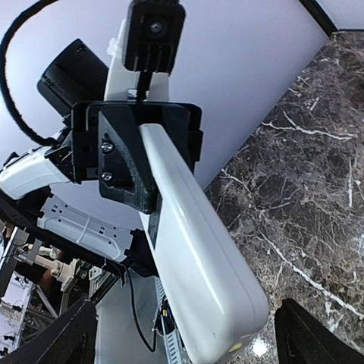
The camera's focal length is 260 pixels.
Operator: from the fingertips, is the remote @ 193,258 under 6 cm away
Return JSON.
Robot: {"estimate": true}
